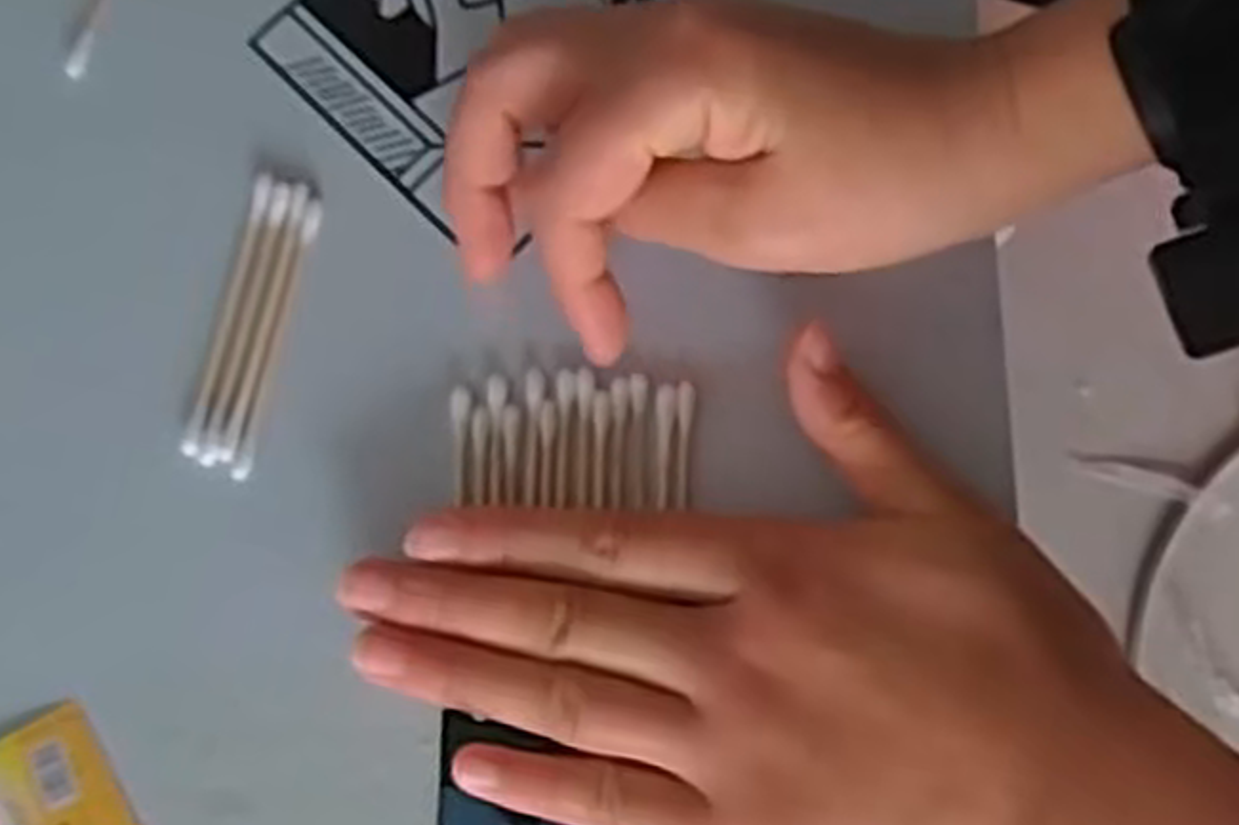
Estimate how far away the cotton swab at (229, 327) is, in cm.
35.5
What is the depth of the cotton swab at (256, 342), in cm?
35.1
